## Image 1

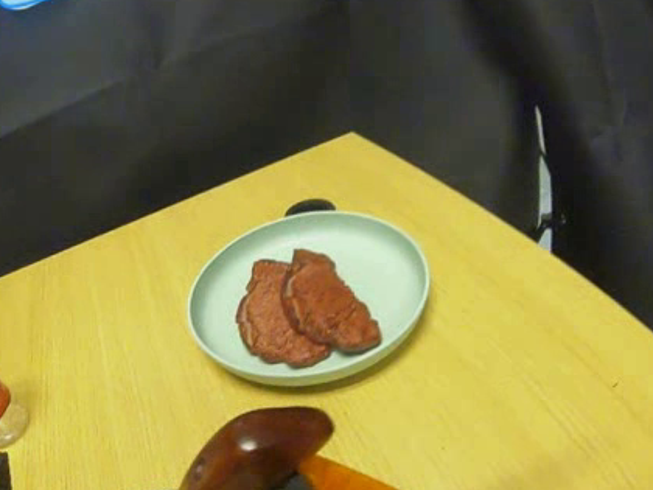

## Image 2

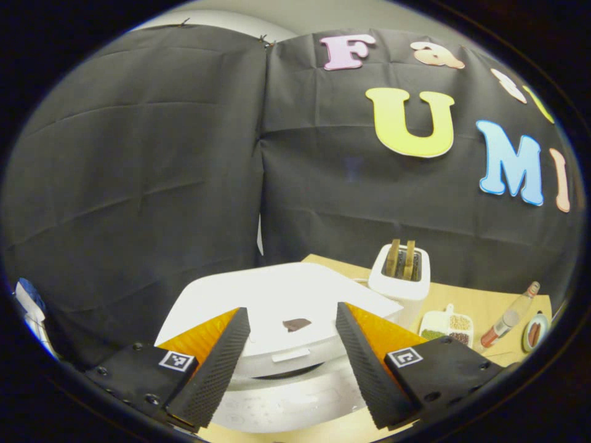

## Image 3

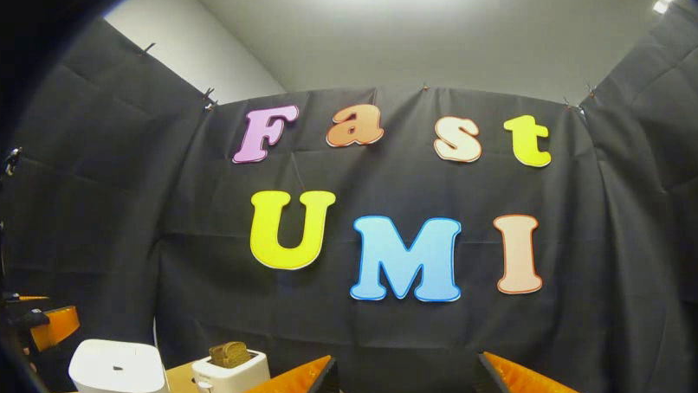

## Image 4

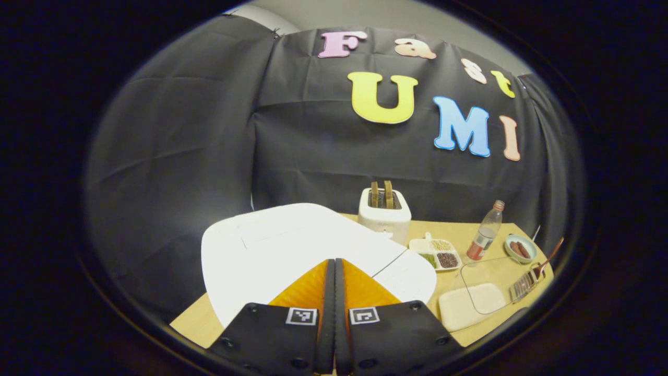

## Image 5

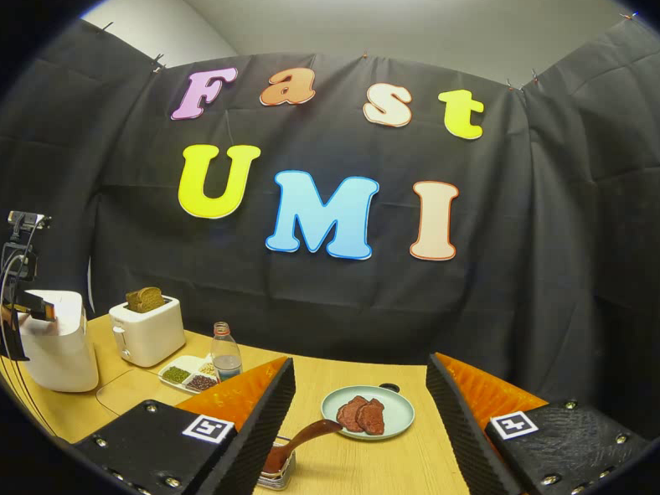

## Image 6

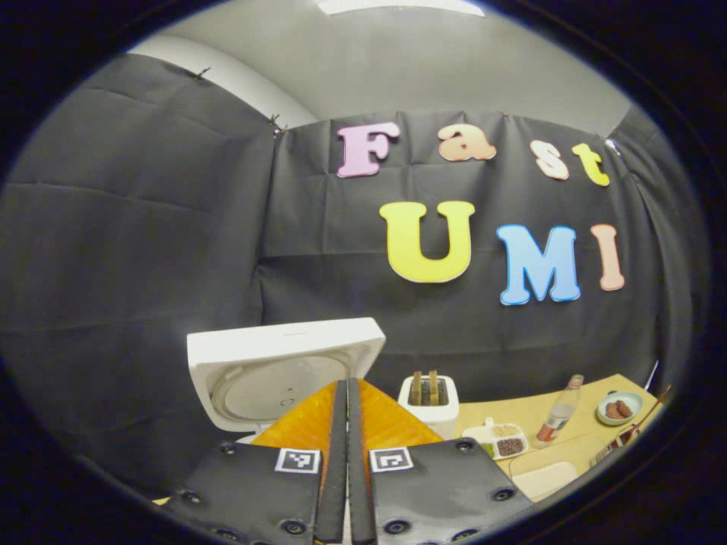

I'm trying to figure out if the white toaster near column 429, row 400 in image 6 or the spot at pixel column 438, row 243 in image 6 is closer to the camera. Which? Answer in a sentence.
The white toaster near column 429, row 400 in image 6 and the spot at pixel column 438, row 243 in image 6 differ in depth, and the closer of them is the white toaster near column 429, row 400 in image 6.
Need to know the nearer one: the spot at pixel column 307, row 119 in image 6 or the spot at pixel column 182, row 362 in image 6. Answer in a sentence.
In the depth comparison of the spot at pixel column 307, row 119 in image 6 and the spot at pixel column 182, row 362 in image 6, the closer one is the spot at pixel column 182, row 362 in image 6.
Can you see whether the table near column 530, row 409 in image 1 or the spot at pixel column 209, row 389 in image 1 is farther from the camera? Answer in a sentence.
Of the table near column 530, row 409 in image 1 and the spot at pixel column 209, row 389 in image 1, the more distant from the viewpoint is the spot at pixel column 209, row 389 in image 1.
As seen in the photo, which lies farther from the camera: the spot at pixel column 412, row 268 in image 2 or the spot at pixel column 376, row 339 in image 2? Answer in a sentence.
Between the spot at pixel column 412, row 268 in image 2 and the spot at pixel column 376, row 339 in image 2, the more distant from the lens is the spot at pixel column 412, row 268 in image 2.
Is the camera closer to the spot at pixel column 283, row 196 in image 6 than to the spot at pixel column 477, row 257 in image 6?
no
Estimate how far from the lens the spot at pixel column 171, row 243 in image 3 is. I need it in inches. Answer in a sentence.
The spot at pixel column 171, row 243 in image 3 appears at a camera distance of 42.8 inches.
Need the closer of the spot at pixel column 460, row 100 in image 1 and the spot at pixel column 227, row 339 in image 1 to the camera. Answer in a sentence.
Comparing the spot at pixel column 460, row 100 in image 1 and the spot at pixel column 227, row 339 in image 1, the smaller distance from the camera belongs to the spot at pixel column 227, row 339 in image 1.
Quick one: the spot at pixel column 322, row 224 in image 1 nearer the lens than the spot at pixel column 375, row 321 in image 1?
no
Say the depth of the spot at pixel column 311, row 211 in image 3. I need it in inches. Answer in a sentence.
The spot at pixel column 311, row 211 in image 3 sits 40.0 inches from the camera.
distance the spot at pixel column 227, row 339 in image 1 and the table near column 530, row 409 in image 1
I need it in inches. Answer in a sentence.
The actual distance between the spot at pixel column 227, row 339 in image 1 and the table near column 530, row 409 in image 1 is close to 9.7 inches.
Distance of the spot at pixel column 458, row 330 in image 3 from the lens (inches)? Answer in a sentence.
The depth at the spot at pixel column 458, row 330 in image 3 is 28.6 inches.
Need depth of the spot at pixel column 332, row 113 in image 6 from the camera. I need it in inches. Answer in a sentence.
The photo places the spot at pixel column 332, row 113 in image 6 at a depth of 93.2 inches.
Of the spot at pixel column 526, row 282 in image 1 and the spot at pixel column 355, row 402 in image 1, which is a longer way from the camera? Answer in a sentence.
Of the spot at pixel column 526, row 282 in image 1 and the spot at pixel column 355, row 402 in image 1, the more remote from the camera is the spot at pixel column 526, row 282 in image 1.
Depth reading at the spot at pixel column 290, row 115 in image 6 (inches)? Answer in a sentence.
Relative to the camera, the spot at pixel column 290, row 115 in image 6 sits at a depth of 77.5 inches.
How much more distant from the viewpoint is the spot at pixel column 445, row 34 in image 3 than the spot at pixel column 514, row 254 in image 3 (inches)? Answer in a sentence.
Seen from the camera, the spot at pixel column 445, row 34 in image 3 lies further off than the spot at pixel column 514, row 254 in image 3 by about 44.4 inches.
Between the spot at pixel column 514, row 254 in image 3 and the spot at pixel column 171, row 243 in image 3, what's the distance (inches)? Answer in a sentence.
Going straight from the spot at pixel column 514, row 254 in image 3 to the spot at pixel column 171, row 243 in image 3 covers 55.7 inches.
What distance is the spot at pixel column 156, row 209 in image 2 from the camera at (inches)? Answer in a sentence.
The camera is separated from the spot at pixel column 156, row 209 in image 2 by 23.5 inches.
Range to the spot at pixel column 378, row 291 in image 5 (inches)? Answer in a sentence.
The camera sees the spot at pixel column 378, row 291 in image 5 at a depth of 34.5 inches.
